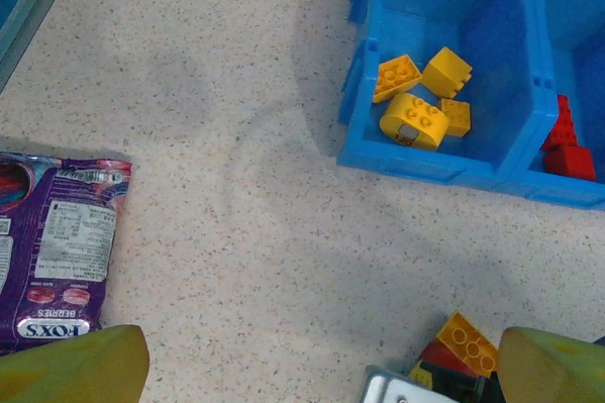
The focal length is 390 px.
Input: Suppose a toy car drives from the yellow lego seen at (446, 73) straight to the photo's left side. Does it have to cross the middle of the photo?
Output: yes
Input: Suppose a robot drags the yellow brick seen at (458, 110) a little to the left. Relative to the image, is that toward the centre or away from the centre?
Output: toward the centre
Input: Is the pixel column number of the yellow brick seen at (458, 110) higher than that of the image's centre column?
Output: yes
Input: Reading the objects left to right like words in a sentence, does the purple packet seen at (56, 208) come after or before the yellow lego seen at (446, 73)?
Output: before
